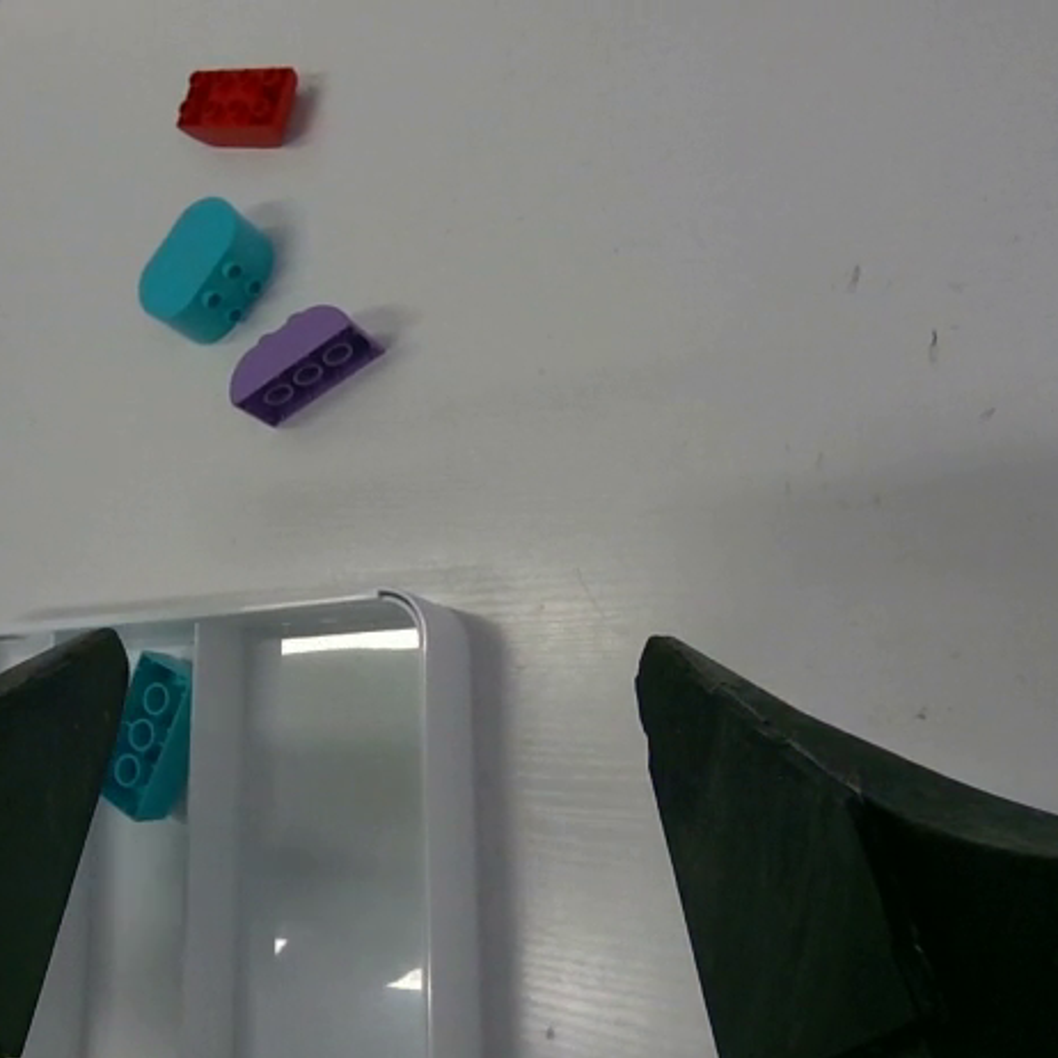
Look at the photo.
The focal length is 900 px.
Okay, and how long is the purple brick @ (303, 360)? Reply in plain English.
Looks like 59 millimetres.
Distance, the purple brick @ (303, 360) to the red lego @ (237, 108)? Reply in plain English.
It comes to 154 millimetres.
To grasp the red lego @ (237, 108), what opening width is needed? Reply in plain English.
36 millimetres or so.
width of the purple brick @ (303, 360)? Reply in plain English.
I'd put it at 35 millimetres.
